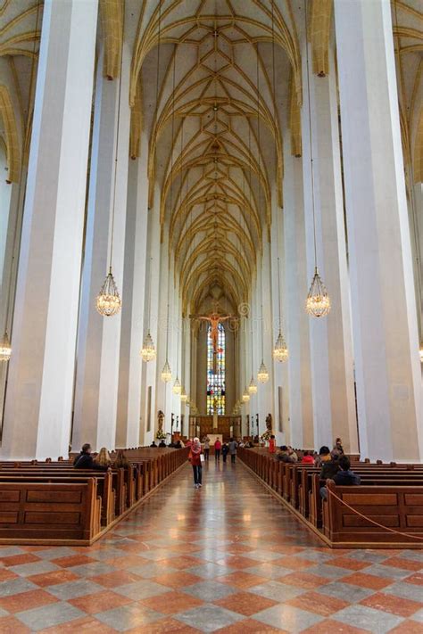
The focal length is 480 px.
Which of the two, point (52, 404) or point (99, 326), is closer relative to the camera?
point (52, 404)

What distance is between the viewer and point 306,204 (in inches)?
581

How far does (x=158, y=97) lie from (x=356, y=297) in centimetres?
1561

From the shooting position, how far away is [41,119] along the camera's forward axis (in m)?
10.0

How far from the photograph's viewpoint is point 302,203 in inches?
755

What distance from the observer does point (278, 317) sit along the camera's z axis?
2398cm

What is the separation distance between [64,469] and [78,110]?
7678mm

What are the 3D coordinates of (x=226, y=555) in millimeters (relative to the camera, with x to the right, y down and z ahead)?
(158, 2564, 5145)

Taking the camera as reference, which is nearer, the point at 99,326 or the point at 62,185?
the point at 62,185

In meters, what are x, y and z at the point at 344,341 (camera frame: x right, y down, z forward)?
(3.57, 0.67, 12.88)

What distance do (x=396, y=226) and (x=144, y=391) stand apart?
15013mm

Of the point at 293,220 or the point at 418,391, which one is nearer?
the point at 418,391

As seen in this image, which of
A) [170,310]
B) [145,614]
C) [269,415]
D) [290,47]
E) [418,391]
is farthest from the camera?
[170,310]

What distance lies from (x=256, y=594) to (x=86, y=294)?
11.2 meters

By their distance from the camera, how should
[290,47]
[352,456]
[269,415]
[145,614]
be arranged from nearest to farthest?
[145,614], [352,456], [290,47], [269,415]

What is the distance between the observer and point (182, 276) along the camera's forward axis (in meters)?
40.0

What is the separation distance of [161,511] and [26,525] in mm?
3053

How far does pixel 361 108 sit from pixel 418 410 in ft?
20.2

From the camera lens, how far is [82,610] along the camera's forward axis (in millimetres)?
3475

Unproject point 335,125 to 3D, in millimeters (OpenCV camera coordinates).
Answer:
(3729, -5788, 14422)

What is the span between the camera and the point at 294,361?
18.5 metres

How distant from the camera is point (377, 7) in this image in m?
10.1

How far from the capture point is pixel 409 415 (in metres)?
8.58
